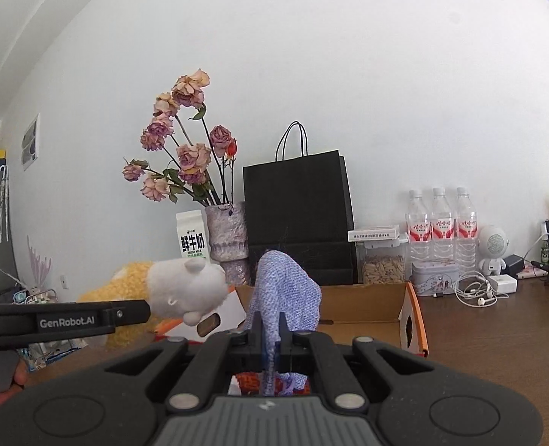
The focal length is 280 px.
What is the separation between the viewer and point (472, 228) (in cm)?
54.5

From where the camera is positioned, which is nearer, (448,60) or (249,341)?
(249,341)

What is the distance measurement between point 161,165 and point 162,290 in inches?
32.57

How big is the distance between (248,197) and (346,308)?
36.9 cm

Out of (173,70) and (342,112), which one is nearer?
(342,112)

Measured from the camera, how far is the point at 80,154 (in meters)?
1.14

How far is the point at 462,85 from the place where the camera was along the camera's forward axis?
556 mm

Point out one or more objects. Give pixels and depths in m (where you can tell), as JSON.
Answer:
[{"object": "open cardboard box", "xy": [366, 304], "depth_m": 0.443}, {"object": "lavender woven pouch", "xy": [287, 293]}, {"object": "table", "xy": [495, 339], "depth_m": 0.294}]

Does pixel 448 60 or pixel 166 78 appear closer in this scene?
pixel 448 60

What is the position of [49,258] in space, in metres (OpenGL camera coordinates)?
(-1.461, -0.183, -1.390)

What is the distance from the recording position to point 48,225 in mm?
1352

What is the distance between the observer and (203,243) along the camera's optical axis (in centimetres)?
70.6

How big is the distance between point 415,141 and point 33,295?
6.673ft

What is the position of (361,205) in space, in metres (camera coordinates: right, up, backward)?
(0.221, 0.047, -0.695)

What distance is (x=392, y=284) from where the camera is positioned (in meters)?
0.42

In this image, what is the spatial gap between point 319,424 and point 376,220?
68.8cm

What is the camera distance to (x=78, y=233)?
1.20 meters

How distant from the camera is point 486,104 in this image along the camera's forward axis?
0.54 meters
